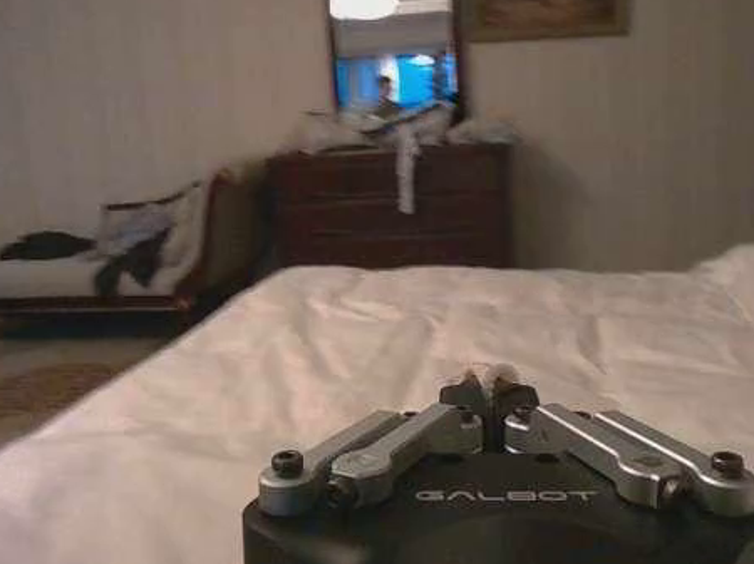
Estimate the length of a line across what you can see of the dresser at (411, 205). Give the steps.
True size ≈ 115.5 cm
Endpoints: (272, 205), (508, 205)
Apparent size = 508 - 272 = 236 px
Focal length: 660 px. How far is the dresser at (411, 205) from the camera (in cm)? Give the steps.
Depth = focal length * true size / apparent size = 660 * 115.5 / 236 = 323.0 cm
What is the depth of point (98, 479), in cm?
71.4
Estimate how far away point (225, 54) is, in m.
3.62
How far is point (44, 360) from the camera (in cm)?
310.0
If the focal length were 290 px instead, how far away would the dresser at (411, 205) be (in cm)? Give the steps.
Depth = focal length * true size / apparent size = 290 * 115.5 / 236 = 141.9 cm
